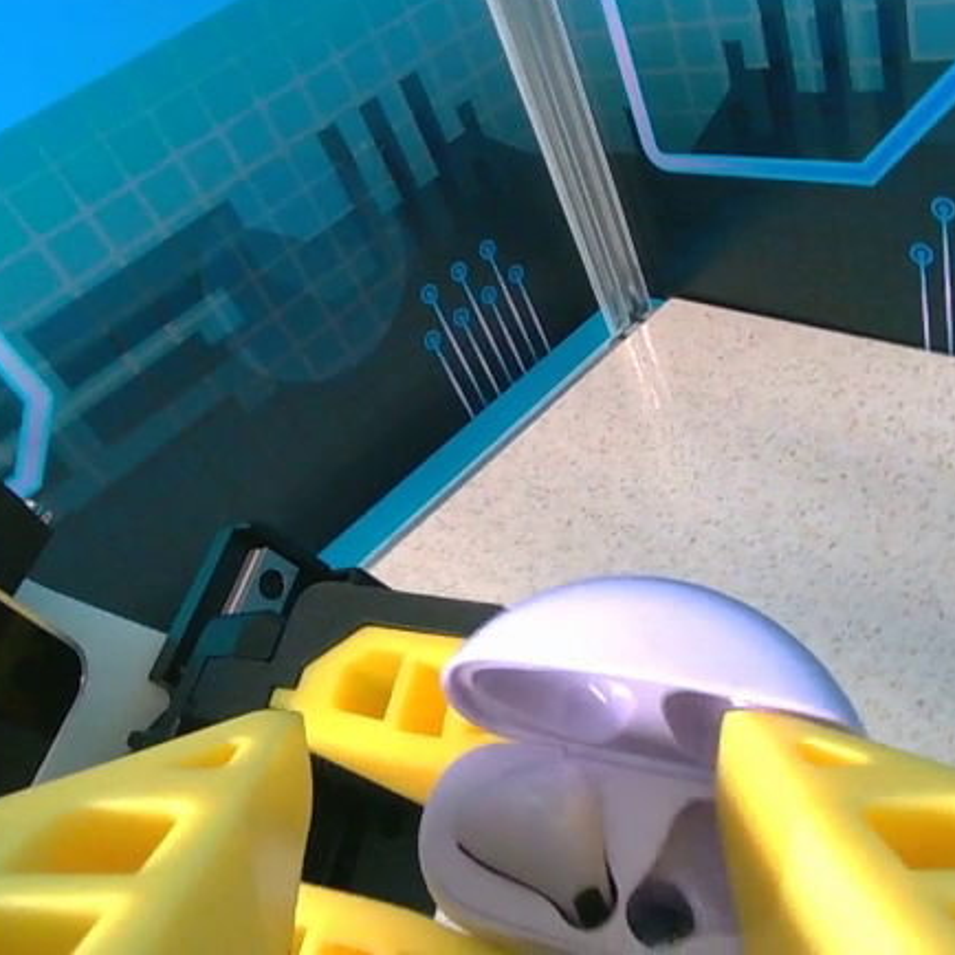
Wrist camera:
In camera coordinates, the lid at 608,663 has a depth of 0.09 m.
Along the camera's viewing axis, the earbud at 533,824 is 0.10 m out.
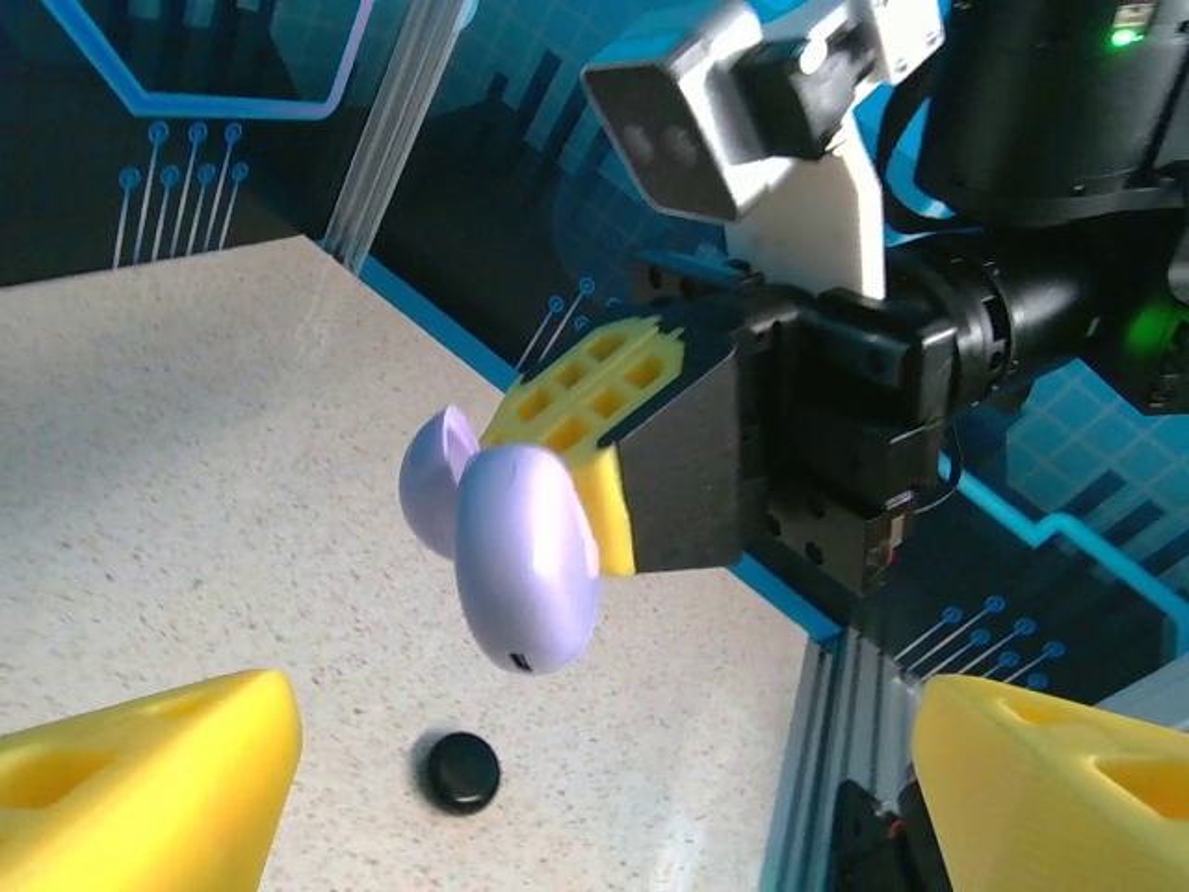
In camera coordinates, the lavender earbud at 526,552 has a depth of 0.13 m.
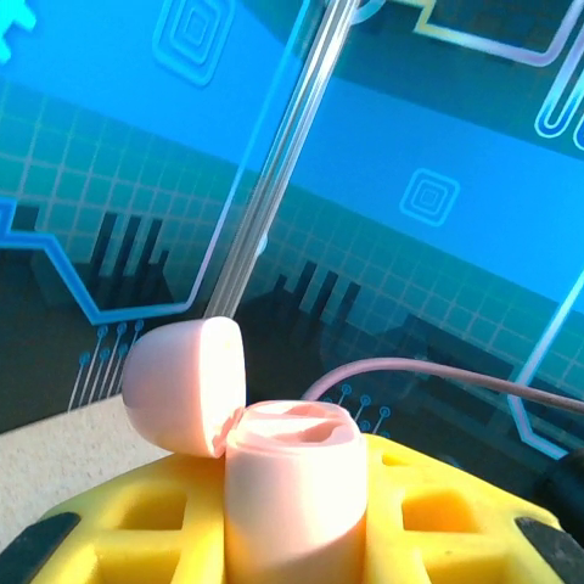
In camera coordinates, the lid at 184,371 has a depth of 0.07 m.
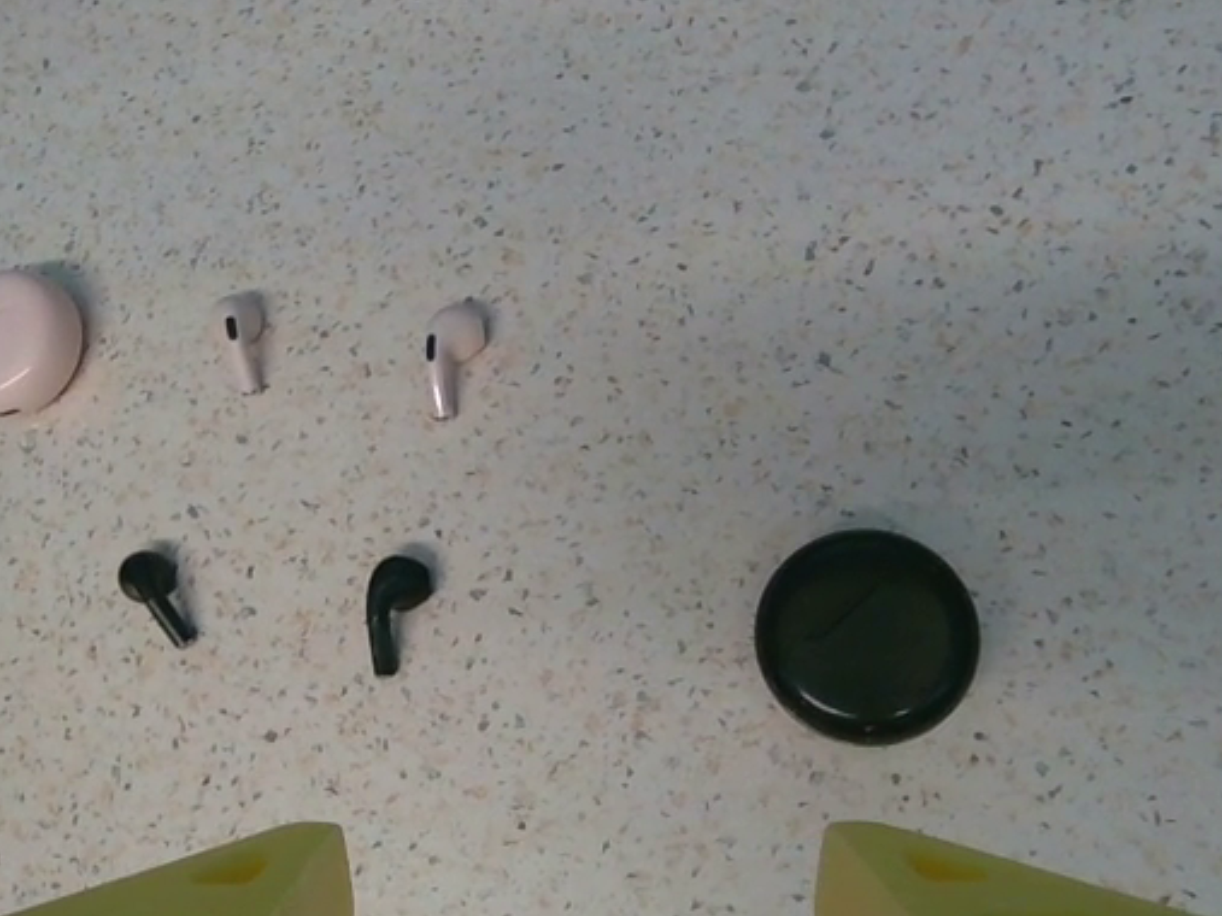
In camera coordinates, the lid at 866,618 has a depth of 0.21 m.
